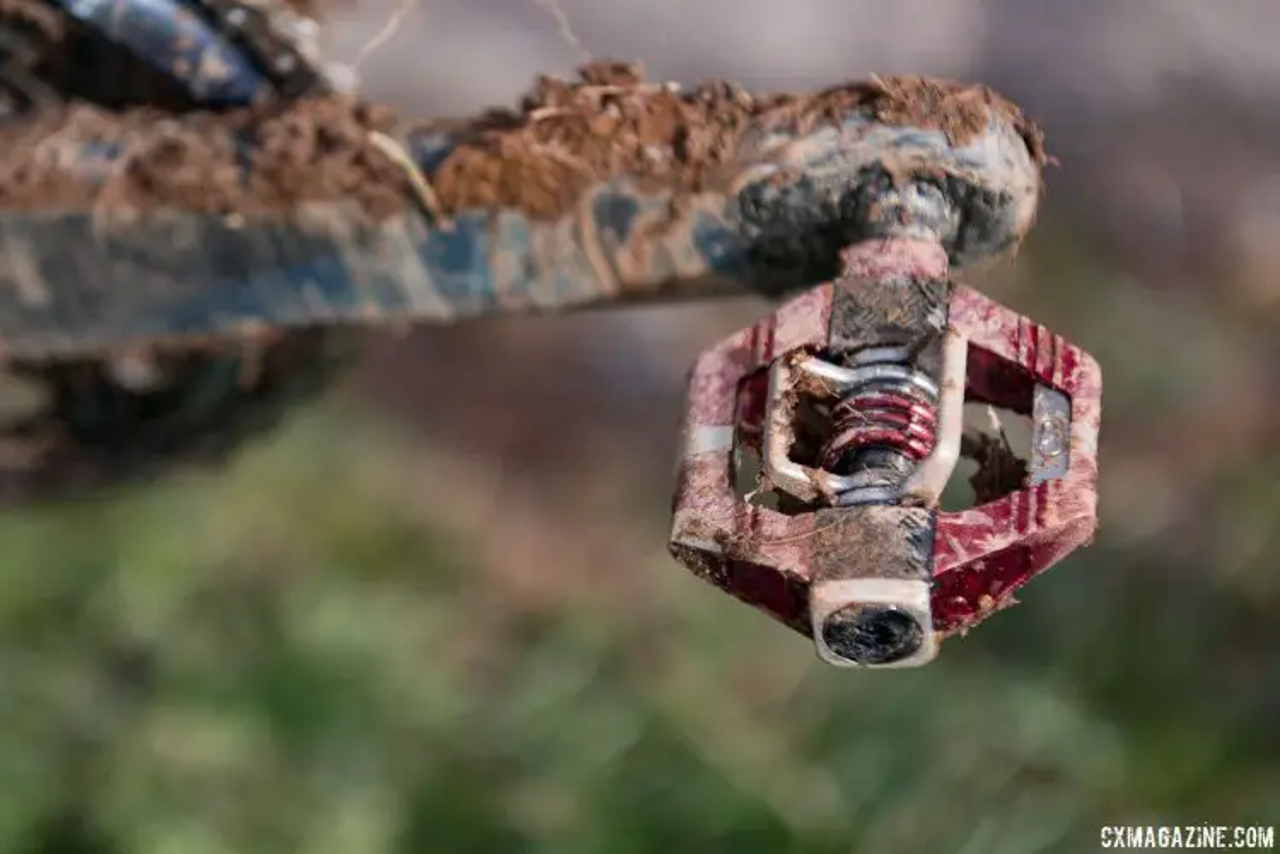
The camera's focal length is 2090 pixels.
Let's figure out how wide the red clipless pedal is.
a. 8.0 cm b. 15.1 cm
a

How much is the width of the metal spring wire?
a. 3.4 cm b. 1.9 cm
b

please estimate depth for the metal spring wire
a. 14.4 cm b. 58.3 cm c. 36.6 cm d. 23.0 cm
c

